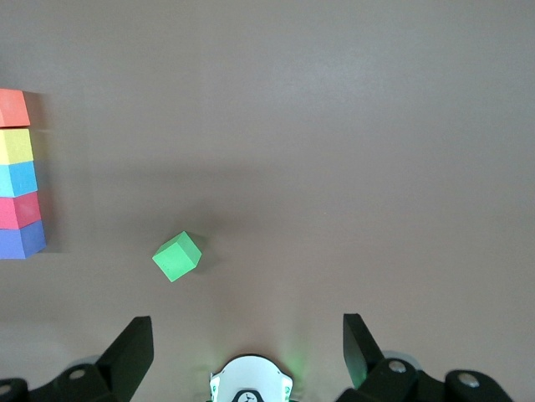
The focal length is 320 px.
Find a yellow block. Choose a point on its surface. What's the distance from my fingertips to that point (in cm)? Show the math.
Where the fingertips would meet: at (248, 320), depth ≈ 16.4 cm
Yellow block: at (15, 146), depth ≈ 57.6 cm
Ahead = object depth - fingertip depth = 57.6 - 16.4 = 41.2 cm
Right of the fingertips ≈ -44.6 cm
Down from the fingertips ≈ -16.1 cm
Distance = √(ahead² + right² + down²) = √(41.2² + (-44.6)² + (-16.1)²) = 62.8 cm
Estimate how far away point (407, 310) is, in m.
0.703
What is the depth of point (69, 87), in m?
0.584
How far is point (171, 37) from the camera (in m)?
0.562
